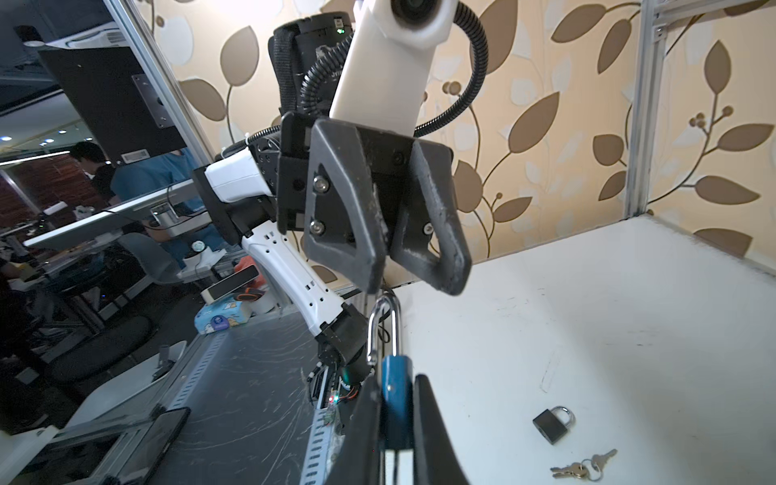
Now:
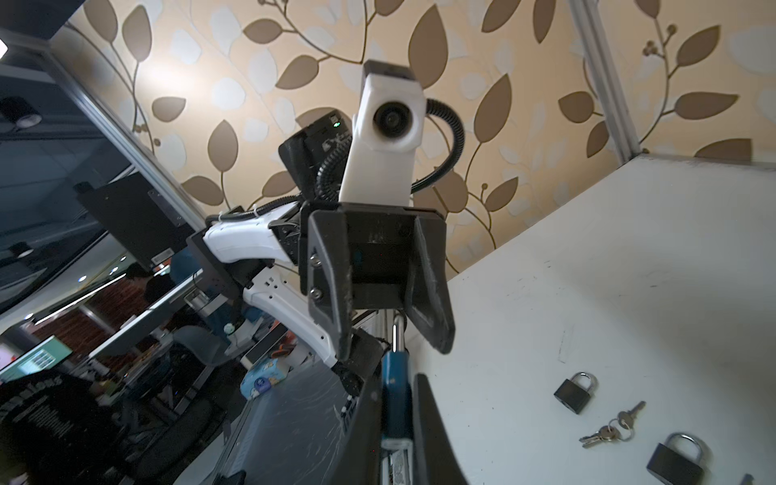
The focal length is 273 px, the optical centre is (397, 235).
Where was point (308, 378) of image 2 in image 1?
[272, 330]
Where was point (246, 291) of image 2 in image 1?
[245, 240]
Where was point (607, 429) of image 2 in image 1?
[579, 467]
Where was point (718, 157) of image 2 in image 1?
[715, 242]
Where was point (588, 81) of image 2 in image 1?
[626, 128]
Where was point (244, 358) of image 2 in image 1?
[206, 291]
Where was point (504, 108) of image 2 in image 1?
[543, 125]
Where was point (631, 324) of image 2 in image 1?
[614, 374]
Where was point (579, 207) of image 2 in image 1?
[580, 246]
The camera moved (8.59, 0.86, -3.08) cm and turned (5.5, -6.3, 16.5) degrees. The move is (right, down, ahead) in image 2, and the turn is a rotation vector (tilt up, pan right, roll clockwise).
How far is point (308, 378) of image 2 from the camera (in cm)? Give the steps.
In image 1: (272, 330)
Lens distortion: small, but non-square pixels can throw off triangulation
Depth by eye ≈ 76.4 cm
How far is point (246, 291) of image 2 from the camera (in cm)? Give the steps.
In image 1: (245, 240)
Lens distortion: small
Corrected for the turn = (245, 240) rotated by (-5.5, 6.3, -16.5) degrees = (291, 302)
Shift in x = 291 - 246 = 45 px
Pixels from centre = 291 - 397 = -106 px
Depth = (focal length * move right - pixels from centre * move ahead) / shift = (273 * 8.59 - (-106) * (-3.08)) / 45 = (2345.07 - 326.48) / 45 = 2018.59 / 45 = 44.9 cm
